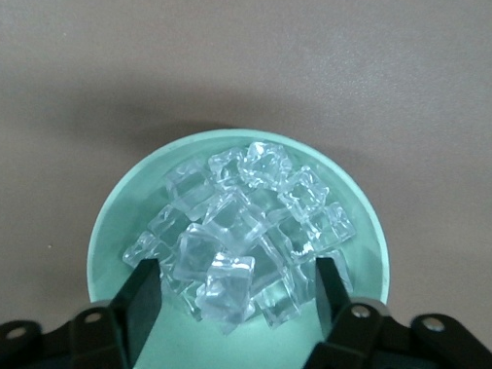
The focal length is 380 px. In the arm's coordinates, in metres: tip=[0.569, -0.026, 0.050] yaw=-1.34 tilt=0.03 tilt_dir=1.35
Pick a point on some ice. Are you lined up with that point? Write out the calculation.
Ice: pixel (225, 286)
Where the gripper would land: (241, 248)
Offset right in the image ≈ -0.009 m
Offset up in the image ≈ -0.020 m
Image right, in the arm's axes = (cos(yaw), sin(yaw)) = (cos(-1.34), sin(-1.34)) = (0.229, -0.973)
Image up, in the arm's axes = (-sin(yaw), cos(yaw)) = (0.973, 0.229)
Move = offset right × image right + offset up × image up = -0.009 × (0.229, -0.973) + (-0.020) × (0.973, 0.229) = (-0.022, 0.004) m
Goal = tip + move = (0.569, -0.026) + (-0.022, 0.004) = (0.547, -0.022) m
Length of the move = √((-0.022)² + 0.004²) = 0.022 m
Lined up (within 0.02 m)? 0.022 ≥ 0.02, so no
